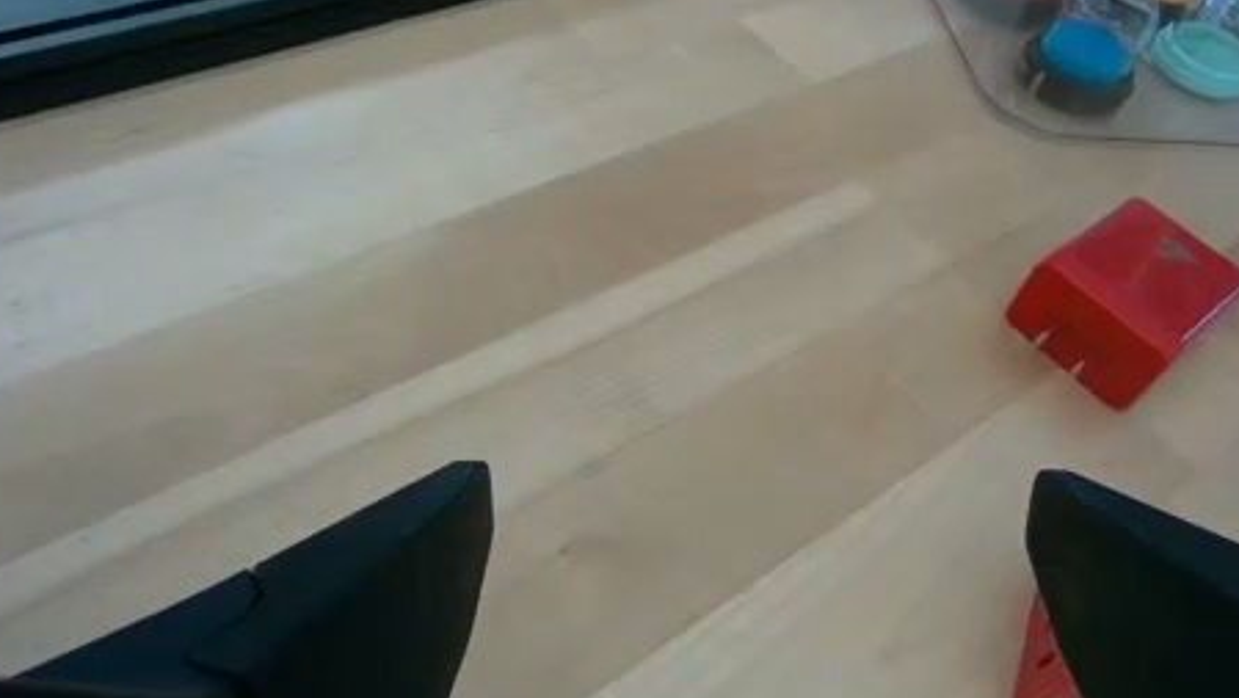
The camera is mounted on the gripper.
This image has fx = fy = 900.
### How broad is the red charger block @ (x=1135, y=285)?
Probably around 0.044 m.

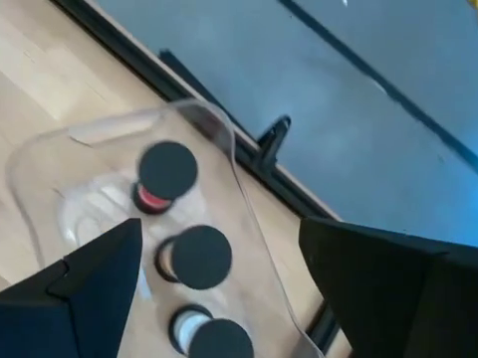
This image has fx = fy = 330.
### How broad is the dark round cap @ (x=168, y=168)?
Probably around 0.045 m.

